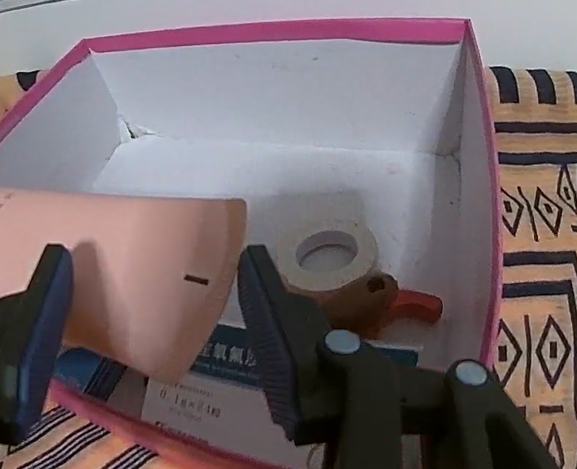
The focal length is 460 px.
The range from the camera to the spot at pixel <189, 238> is 12.5cm.
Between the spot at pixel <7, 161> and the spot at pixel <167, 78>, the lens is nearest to the spot at pixel <7, 161>.
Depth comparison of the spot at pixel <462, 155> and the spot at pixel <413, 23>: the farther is the spot at pixel <462, 155>.
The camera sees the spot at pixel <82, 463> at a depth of 20.8cm.
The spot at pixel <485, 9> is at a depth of 26.9cm.
